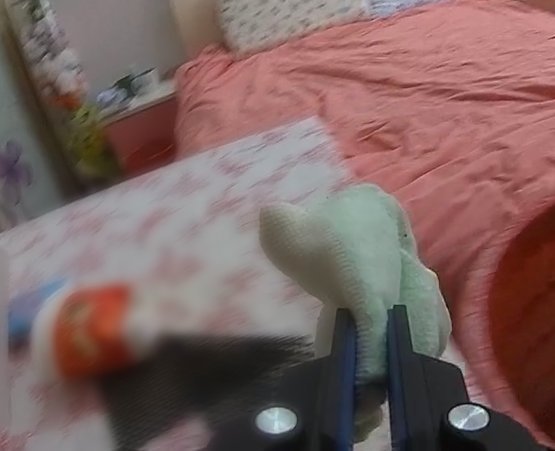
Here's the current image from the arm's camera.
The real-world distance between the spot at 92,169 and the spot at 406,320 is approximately 257.2 cm.
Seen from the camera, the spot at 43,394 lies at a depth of 31.8 cm.
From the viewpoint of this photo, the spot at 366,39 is 186.9 cm away.
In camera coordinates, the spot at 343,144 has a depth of 108.8 cm.
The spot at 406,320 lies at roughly 10.9 cm from the camera.
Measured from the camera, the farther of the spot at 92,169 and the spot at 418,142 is the spot at 92,169.
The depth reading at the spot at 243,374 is 27.8 cm.
